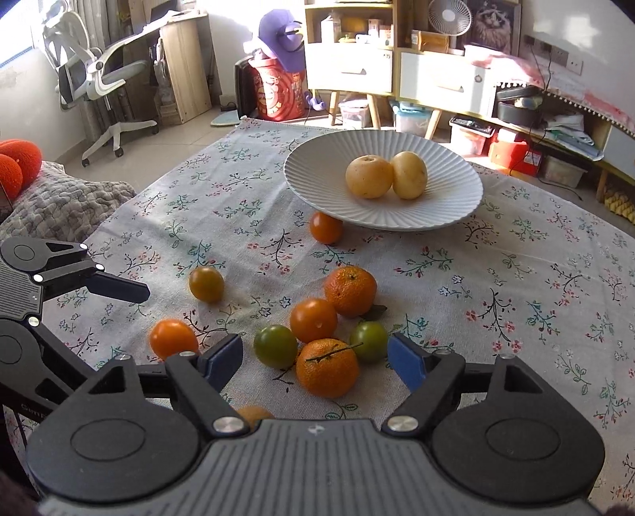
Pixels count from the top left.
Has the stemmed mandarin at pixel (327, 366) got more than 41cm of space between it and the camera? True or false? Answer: False.
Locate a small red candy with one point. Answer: I can't answer that: there isn't a small red candy in the photo.
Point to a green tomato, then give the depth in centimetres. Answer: (275, 345), 18cm
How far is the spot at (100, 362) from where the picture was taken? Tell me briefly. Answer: Depth: 19cm.
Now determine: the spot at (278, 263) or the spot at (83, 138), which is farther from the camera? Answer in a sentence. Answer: The spot at (83, 138) is further.
